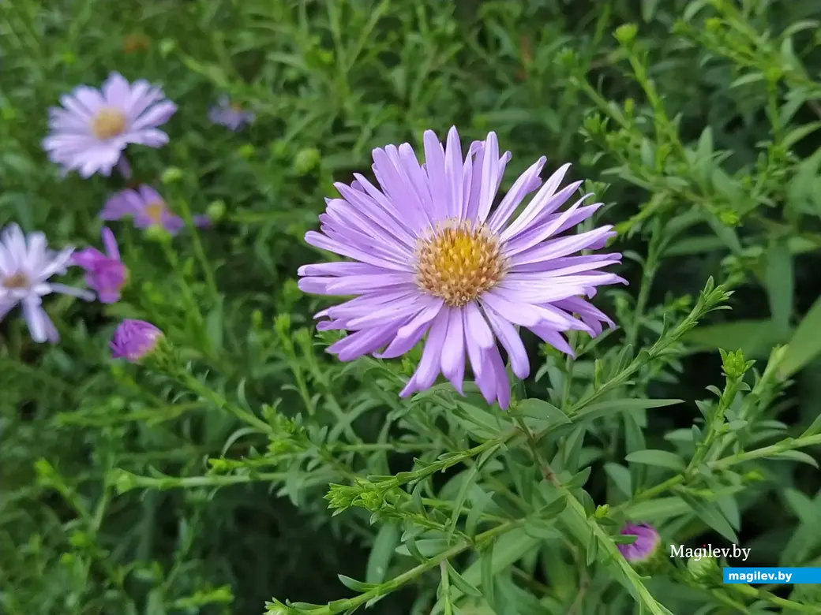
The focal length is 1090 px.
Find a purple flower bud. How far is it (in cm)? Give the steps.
Location: (103, 269)
Endpoints: (103, 227), (111, 303)
Span in pixels = √((111 - 103)² + (303 - 227)²) = 76 px
Real span ≈ 1.4 cm
Depth = focal length × real span / span in pixels = 1090 × 1.4 / 76 = 20.1 cm
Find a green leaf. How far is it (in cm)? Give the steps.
Location: (623, 406)
Endpoints: (579, 411), (682, 399)
Span in pixels = √((682 - 579)² + (411 - 399)²) = 104 px
Real span ≈ 1.4 cm
Depth = focal length × real span / span in pixels = 1090 × 1.4 / 104 = 14.7 cm
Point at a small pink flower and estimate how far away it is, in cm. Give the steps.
Location: (146, 210)
Endpoints: (106, 201), (209, 225)
Span in pixels = √((209 - 106)² + (225 - 201)²) = 106 px
Real span ≈ 2.5 cm
Depth = focal length × real span / span in pixels = 1090 × 2.5 / 106 = 25.7 cm
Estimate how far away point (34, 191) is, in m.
0.249
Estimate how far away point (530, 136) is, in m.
0.236
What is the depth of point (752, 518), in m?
0.203
